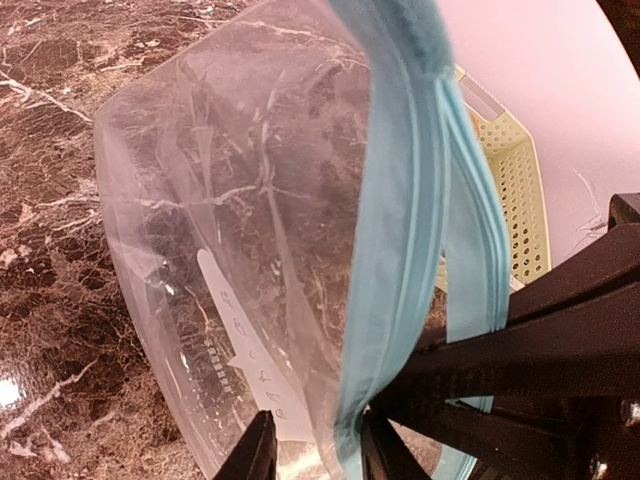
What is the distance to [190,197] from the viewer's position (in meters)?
0.257

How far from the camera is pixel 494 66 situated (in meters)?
0.496

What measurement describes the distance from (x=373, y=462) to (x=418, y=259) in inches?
2.06

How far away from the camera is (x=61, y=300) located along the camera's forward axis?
185 mm

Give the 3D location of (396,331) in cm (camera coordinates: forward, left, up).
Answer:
(7.0, -1.8, -1.9)

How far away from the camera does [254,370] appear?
0.230 meters

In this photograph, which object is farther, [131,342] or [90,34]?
[90,34]

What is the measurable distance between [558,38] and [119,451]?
2.386 ft

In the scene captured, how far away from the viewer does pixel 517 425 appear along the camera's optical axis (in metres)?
0.069

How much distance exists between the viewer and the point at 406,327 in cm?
7.0

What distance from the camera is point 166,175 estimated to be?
0.253 meters

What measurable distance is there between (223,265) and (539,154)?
52.7cm

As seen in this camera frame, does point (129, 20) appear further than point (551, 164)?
No

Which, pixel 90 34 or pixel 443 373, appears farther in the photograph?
pixel 90 34

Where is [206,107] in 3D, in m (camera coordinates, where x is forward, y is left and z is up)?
(0.294, 0.098, 0.125)

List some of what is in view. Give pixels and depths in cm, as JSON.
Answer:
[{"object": "pale green slotted basket", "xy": [515, 190], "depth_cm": 39.9}]

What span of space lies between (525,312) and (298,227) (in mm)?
236

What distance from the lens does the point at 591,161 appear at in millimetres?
405
